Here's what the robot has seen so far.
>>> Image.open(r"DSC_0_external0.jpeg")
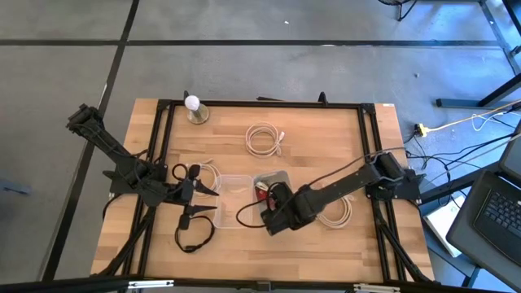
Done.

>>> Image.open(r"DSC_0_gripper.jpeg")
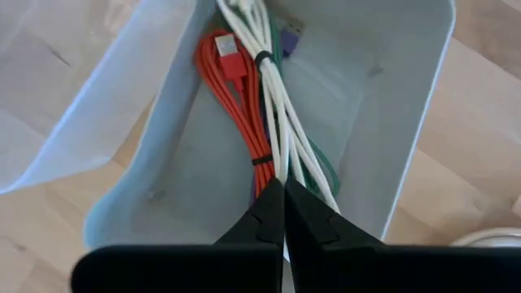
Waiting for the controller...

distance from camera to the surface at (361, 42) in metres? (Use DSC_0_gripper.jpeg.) 0.201
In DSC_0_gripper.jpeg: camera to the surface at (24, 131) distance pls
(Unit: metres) 0.203
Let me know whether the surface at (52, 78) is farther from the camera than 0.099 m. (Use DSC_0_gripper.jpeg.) yes
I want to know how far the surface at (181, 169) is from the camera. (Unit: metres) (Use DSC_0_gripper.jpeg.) 0.200
